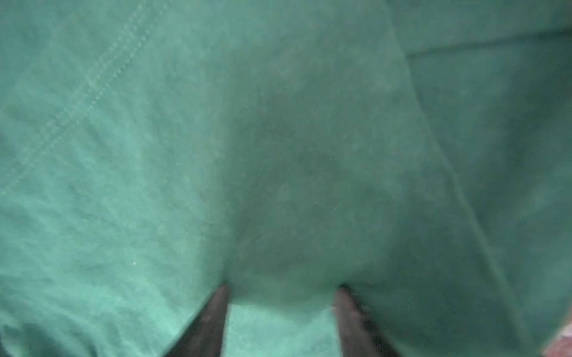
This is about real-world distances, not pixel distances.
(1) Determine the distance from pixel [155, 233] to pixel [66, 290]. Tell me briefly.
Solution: About 69mm.
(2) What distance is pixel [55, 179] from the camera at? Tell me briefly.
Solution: 92mm.
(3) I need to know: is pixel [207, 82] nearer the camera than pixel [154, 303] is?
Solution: yep
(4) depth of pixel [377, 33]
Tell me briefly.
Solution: Approximately 67mm.
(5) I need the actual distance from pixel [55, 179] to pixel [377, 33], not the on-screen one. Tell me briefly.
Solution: 145mm
